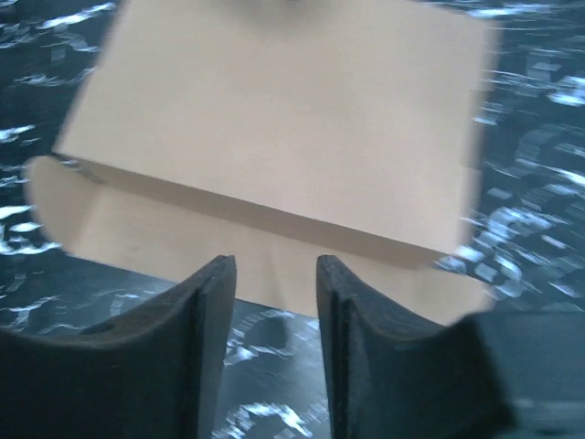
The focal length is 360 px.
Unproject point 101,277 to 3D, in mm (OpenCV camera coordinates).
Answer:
(-142, 40, 264)

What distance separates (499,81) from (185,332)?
0.362m

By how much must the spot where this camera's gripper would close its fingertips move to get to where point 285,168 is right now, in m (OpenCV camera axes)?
(0.003, -0.051, 0.077)

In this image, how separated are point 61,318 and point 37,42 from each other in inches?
9.04

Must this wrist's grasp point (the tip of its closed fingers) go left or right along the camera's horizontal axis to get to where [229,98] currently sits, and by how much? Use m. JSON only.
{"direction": "left", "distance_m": 0.033}

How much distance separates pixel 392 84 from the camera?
246 millimetres

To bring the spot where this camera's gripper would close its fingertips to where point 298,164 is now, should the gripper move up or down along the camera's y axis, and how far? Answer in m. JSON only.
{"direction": "up", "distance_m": 0.054}

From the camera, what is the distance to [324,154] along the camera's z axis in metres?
0.231

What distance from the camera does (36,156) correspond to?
27.9 cm

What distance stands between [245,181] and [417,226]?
0.111 metres

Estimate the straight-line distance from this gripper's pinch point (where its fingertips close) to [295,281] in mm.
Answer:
126

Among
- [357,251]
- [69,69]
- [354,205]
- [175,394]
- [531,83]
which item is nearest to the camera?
[175,394]

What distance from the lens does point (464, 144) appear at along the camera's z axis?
23.9cm

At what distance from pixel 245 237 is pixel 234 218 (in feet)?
0.059

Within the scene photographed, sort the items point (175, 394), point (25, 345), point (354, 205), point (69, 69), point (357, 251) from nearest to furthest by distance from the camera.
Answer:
point (25, 345) < point (175, 394) < point (354, 205) < point (357, 251) < point (69, 69)

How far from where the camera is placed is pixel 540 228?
0.299 metres

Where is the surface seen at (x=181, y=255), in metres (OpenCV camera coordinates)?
(-0.084, 0.025, 0.271)

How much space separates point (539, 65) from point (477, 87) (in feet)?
0.466

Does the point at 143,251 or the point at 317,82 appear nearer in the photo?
the point at 317,82

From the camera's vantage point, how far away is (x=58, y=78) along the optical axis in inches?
11.56

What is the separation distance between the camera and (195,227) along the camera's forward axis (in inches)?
10.86

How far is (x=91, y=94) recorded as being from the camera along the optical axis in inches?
8.92

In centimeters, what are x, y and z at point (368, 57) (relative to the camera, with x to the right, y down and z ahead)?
(5.3, -11.5, 24.9)

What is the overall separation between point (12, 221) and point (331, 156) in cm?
24.2

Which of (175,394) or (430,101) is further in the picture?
(430,101)

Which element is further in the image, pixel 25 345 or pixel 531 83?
pixel 531 83

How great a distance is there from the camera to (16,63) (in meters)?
0.294
